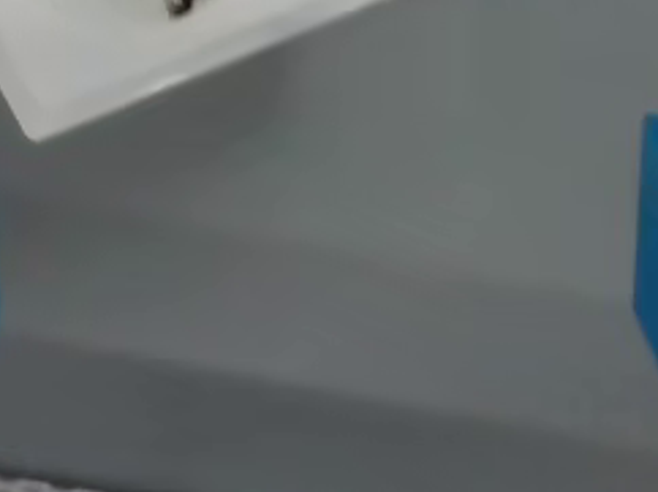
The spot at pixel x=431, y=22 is 0 inches above the tabletop.
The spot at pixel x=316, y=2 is 2 inches above the tabletop.
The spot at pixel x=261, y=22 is 2 inches above the tabletop.
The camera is 11 inches above the tabletop.
